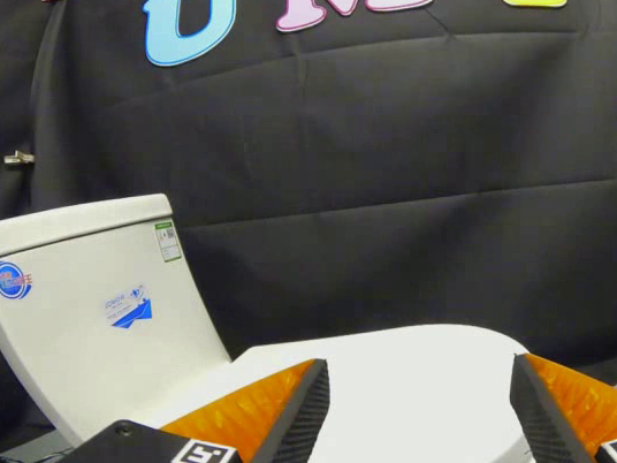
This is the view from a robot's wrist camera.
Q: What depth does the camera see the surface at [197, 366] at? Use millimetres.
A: It's about 568 mm away.
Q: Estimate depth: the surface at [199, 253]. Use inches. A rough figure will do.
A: The surface at [199, 253] sits about 39 in away.
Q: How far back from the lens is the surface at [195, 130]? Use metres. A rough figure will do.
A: 0.92 m from the camera.
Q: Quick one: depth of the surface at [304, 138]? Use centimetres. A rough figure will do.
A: Depth: 85 cm.
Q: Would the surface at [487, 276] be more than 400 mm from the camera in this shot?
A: yes
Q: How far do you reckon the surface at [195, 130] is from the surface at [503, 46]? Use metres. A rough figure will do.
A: It's about 0.80 m.
